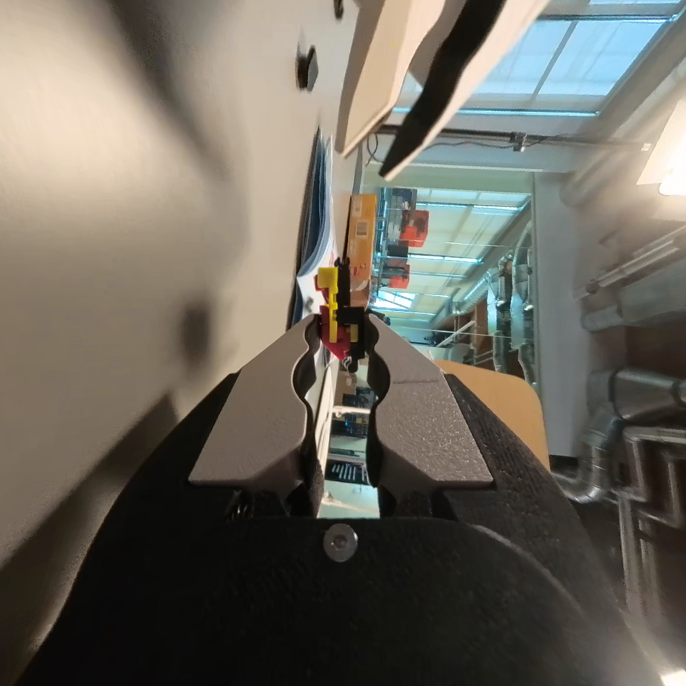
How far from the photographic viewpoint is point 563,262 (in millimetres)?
2938

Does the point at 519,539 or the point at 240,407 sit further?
the point at 240,407

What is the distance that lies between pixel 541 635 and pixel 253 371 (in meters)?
0.087

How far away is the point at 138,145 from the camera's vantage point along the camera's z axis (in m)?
0.071

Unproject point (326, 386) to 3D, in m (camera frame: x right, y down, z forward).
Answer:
(-0.025, 0.067, 0.439)

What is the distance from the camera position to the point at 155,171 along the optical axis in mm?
77

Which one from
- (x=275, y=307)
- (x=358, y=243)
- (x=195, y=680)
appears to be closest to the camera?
(x=195, y=680)

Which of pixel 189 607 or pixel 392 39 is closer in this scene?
pixel 189 607

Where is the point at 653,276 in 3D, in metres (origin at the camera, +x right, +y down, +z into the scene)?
(2.252, -0.480, 2.086)

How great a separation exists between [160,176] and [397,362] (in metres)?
0.089

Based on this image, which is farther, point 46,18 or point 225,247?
point 225,247

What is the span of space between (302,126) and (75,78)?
0.176 metres

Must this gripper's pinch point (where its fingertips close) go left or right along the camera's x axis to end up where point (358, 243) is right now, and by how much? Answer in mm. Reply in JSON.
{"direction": "right", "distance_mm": 27}

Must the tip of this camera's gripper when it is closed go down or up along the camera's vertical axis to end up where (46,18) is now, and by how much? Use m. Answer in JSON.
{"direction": "up", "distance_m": 0.043}

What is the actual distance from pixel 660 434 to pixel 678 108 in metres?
2.212

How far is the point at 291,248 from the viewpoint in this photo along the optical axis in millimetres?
202

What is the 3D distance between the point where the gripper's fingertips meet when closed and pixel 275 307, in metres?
0.052

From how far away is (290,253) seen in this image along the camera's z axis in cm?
20.3

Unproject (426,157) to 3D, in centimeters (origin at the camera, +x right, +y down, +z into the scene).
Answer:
(90.9, -201.0, 312.2)

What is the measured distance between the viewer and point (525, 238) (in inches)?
145.02

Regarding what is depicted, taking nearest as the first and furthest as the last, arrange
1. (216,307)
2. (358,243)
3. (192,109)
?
1. (192,109)
2. (216,307)
3. (358,243)

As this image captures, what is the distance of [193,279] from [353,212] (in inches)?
18.28

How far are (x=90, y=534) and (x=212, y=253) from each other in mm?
89

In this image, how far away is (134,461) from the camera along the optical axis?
0.081m

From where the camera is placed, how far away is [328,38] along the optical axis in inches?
9.39

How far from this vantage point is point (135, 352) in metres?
0.077

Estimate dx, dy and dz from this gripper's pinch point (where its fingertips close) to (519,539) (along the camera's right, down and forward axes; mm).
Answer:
(33, 50, -99)
